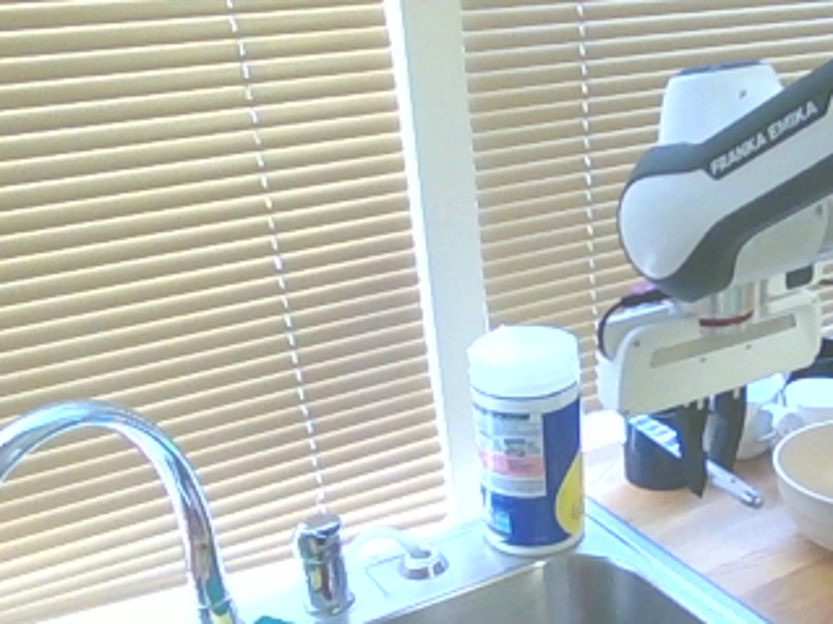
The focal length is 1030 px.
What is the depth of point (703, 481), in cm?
88.2
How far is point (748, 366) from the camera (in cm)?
83.6
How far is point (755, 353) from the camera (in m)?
0.83
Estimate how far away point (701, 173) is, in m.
0.60
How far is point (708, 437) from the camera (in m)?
0.86
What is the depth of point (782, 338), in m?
0.84
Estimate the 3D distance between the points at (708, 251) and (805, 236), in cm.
8.1
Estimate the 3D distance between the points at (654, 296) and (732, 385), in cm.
11.0
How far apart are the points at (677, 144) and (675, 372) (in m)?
0.17
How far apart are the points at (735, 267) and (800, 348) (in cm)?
24.2
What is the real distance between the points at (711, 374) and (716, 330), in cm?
4.3
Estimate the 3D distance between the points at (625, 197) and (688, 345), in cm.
17.9
